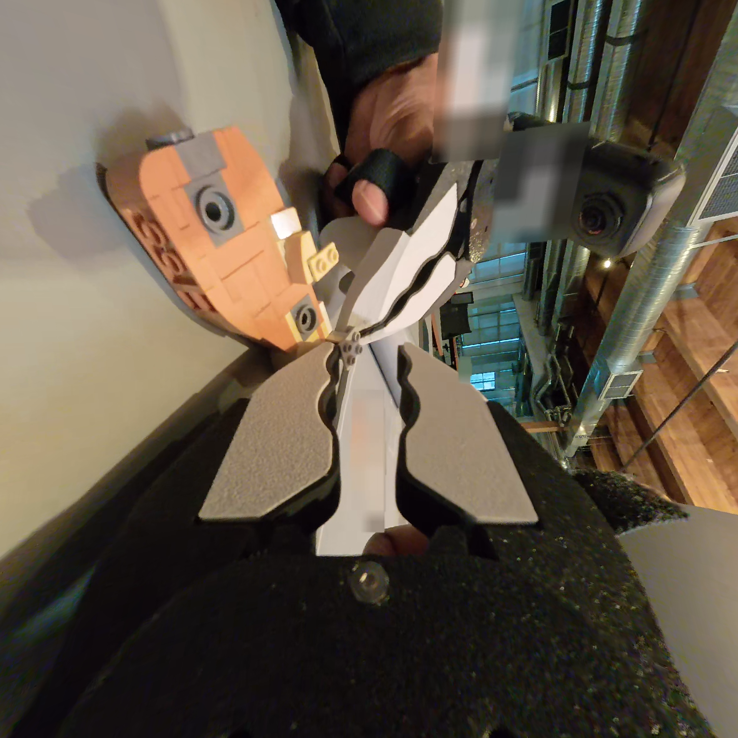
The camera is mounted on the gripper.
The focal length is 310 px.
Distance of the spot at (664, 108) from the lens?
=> Looks like 317 centimetres.
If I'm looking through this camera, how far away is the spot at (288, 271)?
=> The depth is 11 centimetres.
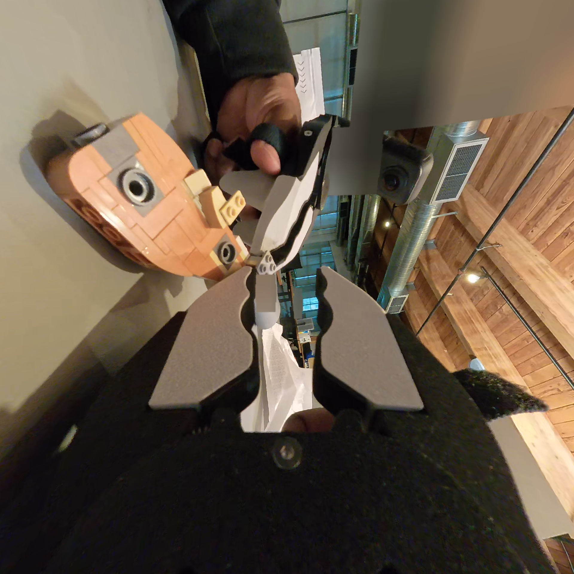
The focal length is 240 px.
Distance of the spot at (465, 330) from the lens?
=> Looks like 338 centimetres.
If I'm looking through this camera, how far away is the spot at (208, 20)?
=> The depth is 18 centimetres.
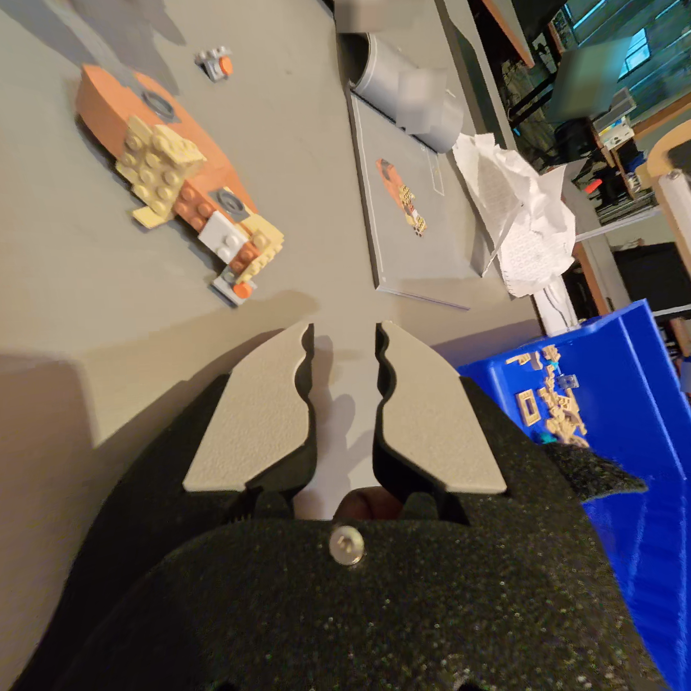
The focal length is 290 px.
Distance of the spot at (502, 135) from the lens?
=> Looks like 54 centimetres.
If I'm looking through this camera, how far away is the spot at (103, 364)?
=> The depth is 11 centimetres.
